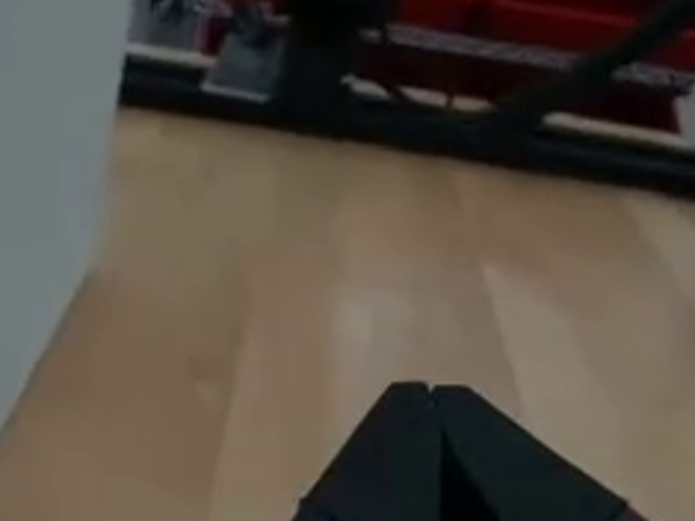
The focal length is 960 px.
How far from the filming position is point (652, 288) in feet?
1.92

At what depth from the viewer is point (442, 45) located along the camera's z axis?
2062mm

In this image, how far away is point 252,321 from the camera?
0.46 meters

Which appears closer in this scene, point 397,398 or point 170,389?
point 397,398

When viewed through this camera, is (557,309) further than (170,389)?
Yes

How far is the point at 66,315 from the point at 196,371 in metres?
0.07

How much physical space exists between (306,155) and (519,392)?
298mm

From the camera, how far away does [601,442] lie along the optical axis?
419 millimetres

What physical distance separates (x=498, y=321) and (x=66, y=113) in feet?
0.85

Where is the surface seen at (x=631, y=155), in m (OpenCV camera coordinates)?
(0.230, -0.085, 0.777)

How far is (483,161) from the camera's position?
74.8 centimetres

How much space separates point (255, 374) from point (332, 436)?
5.0cm

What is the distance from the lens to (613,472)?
0.40m

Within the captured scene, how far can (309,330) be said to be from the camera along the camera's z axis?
46.1cm

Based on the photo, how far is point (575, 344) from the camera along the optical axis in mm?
498

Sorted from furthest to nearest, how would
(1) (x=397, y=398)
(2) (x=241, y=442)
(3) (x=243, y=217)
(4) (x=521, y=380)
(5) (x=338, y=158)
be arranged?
(5) (x=338, y=158) → (3) (x=243, y=217) → (4) (x=521, y=380) → (2) (x=241, y=442) → (1) (x=397, y=398)

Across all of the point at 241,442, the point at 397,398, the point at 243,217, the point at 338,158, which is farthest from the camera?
the point at 338,158

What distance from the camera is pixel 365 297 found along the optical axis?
0.50 metres

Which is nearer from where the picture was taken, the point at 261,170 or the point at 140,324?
the point at 140,324

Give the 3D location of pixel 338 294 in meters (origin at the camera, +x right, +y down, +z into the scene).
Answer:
(-0.005, 0.018, 0.500)

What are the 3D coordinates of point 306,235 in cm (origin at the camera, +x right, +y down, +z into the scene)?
(-2.4, -1.5, 56.1)

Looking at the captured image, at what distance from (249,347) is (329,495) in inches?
14.19

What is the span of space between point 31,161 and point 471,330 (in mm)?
264
